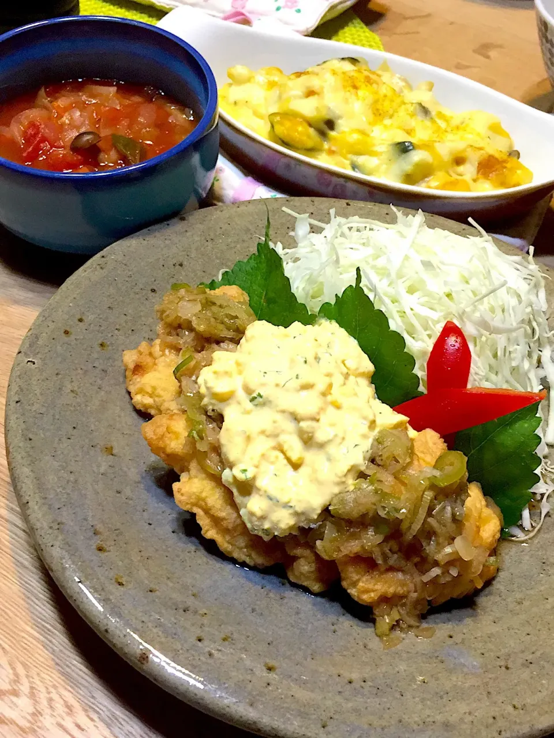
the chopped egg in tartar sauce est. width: 75 mm
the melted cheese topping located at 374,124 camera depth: 559 mm
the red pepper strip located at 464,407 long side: 59 mm
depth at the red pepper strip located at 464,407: 375 mm
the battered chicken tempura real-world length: 156 mm
